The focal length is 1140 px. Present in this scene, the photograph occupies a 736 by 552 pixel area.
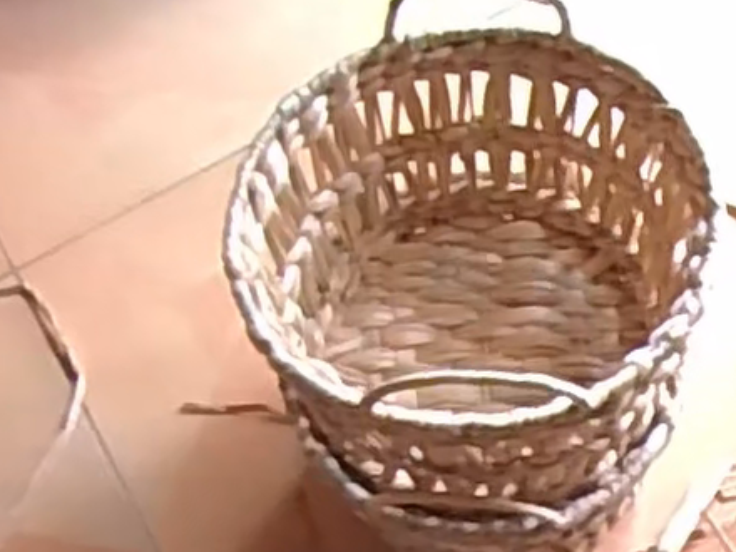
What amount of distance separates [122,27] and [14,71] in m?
0.111

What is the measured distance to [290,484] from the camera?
869mm

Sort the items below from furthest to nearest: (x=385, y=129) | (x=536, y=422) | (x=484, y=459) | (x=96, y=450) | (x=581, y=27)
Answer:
(x=581, y=27)
(x=96, y=450)
(x=385, y=129)
(x=484, y=459)
(x=536, y=422)

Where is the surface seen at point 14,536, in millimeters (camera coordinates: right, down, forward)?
(-253, 187, 842)

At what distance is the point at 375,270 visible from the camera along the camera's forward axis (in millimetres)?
780

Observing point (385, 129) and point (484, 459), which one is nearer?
point (484, 459)

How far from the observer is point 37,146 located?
108.7 cm

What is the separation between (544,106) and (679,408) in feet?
0.938

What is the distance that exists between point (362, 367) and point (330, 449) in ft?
0.241

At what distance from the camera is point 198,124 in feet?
3.823

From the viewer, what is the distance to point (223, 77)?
117.3 cm

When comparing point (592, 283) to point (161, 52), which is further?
point (161, 52)

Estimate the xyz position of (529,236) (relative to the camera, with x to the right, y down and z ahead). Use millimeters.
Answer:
(110, -27, 770)

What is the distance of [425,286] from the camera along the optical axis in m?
0.769

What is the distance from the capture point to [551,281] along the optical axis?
755mm

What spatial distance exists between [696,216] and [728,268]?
31.4cm

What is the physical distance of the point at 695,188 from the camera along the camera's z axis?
0.609 meters

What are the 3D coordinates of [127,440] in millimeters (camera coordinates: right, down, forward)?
(-187, 129, 909)

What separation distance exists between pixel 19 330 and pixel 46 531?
0.190 meters

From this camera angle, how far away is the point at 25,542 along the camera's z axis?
849mm

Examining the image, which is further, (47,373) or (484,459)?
(47,373)

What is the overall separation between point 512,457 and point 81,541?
39.5 cm

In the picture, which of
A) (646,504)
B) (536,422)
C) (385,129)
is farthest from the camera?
(646,504)
